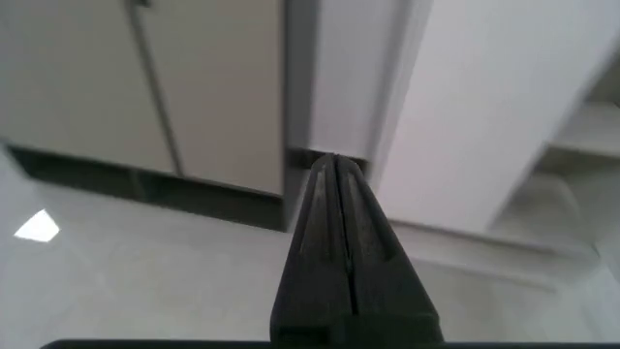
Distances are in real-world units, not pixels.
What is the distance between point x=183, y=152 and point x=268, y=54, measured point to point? 282 millimetres
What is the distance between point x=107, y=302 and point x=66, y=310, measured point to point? 73 millimetres
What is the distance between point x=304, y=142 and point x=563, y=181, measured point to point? 600 millimetres
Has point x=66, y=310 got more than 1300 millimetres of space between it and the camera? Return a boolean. False
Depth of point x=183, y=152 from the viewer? 618 millimetres
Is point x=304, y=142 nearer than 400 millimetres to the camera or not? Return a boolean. False
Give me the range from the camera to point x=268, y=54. 451 millimetres
